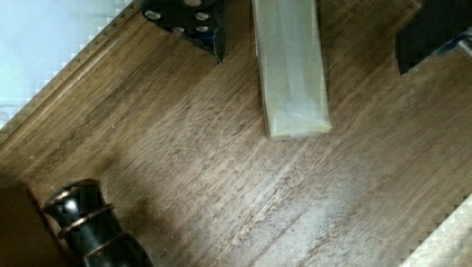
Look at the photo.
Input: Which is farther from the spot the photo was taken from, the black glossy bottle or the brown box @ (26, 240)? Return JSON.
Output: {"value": "brown box"}
